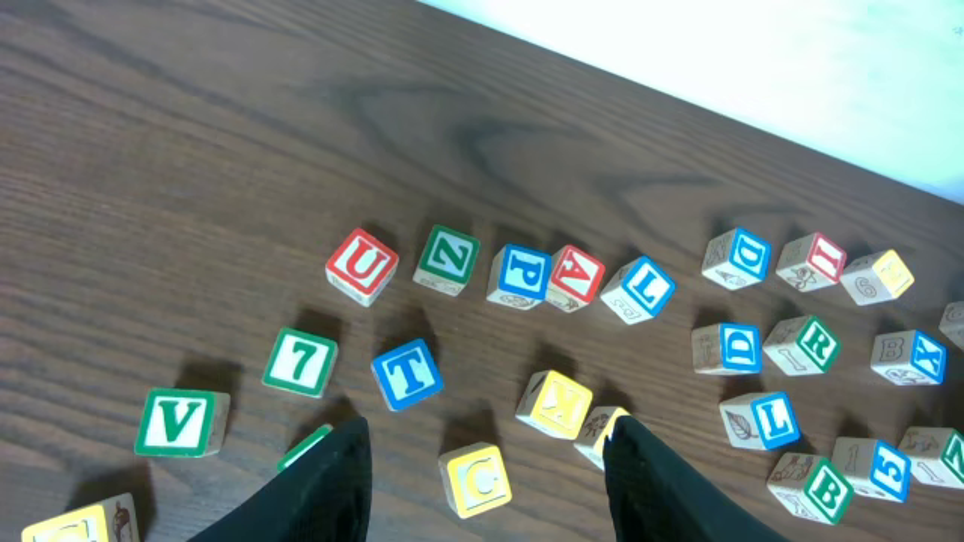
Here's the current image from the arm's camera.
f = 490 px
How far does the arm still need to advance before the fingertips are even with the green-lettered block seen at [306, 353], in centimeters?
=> approx. 13.8 centimeters
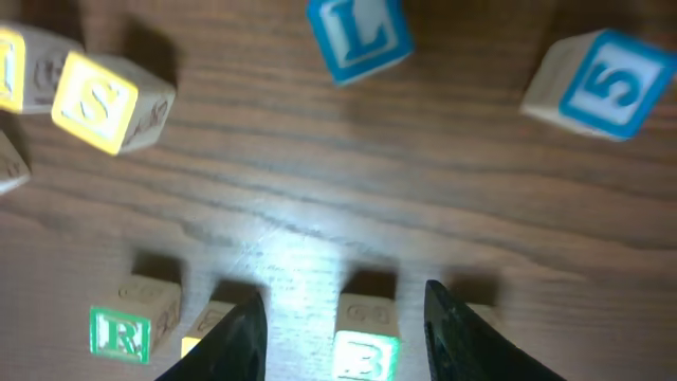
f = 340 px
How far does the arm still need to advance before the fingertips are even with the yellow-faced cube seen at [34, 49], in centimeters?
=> approx. 7.2 centimeters
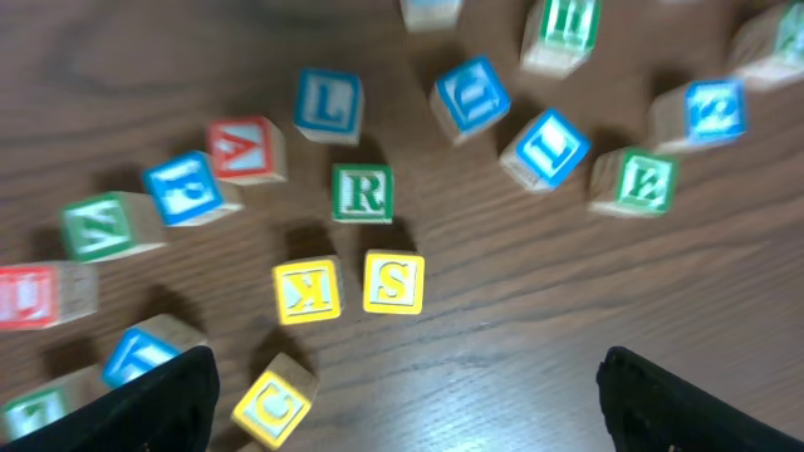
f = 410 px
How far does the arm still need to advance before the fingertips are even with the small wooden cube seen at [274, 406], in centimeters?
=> approx. 7.3 centimeters
